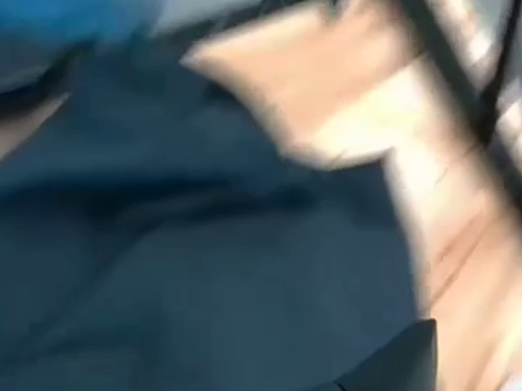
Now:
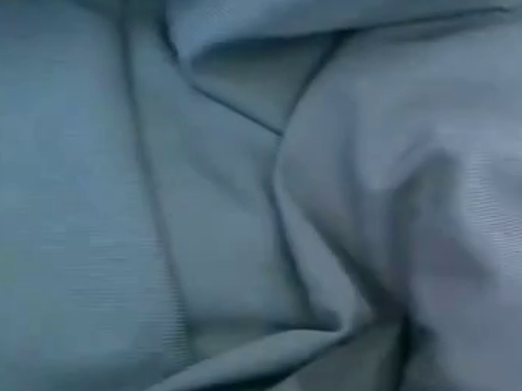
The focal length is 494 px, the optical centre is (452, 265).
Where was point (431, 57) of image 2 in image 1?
[231, 224]
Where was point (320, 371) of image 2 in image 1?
on the gripper
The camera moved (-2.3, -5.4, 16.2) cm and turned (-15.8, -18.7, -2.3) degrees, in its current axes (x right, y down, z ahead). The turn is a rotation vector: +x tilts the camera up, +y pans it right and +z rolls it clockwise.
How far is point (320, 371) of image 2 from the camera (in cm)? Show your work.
Match in image 1: it moves with the camera, so can't triangulate
Estimated depth ≈ 7.8 cm
